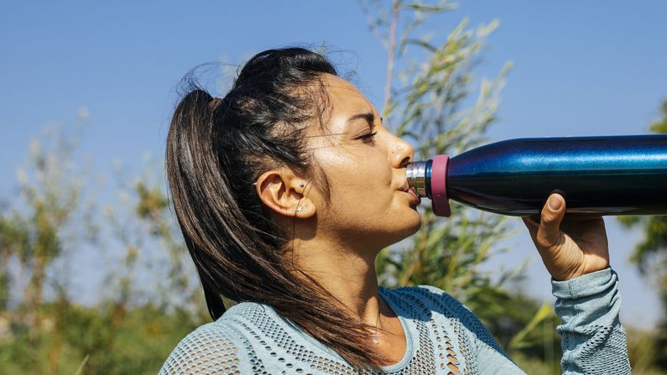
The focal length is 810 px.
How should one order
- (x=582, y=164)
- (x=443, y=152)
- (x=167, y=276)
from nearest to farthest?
(x=582, y=164)
(x=443, y=152)
(x=167, y=276)

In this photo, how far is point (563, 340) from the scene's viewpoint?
1.77 metres

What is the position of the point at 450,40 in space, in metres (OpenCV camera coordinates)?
(0.50, -0.63, 3.44)

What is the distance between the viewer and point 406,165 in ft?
6.16

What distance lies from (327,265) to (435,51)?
1809 millimetres

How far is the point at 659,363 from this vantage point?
120 feet

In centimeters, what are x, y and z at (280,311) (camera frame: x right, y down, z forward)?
(-11, 27, 176)

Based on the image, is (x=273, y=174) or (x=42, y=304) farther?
(x=42, y=304)

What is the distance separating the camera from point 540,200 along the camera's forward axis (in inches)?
68.9

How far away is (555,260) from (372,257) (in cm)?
44

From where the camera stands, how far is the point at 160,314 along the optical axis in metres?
5.63

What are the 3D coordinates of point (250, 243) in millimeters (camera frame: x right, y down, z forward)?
(-187, 128, 1844)

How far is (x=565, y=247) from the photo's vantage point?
1712 mm

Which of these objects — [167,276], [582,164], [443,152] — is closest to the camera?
[582,164]

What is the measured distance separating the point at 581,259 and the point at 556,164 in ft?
0.71

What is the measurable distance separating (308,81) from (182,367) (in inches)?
30.3

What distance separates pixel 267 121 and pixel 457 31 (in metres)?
1.79

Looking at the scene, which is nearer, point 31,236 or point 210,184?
point 210,184

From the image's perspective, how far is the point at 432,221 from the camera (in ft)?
11.0

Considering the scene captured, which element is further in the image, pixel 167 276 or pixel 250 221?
pixel 167 276

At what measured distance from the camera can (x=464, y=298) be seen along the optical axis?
3.30 meters

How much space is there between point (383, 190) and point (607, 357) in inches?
24.1

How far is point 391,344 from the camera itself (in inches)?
73.9
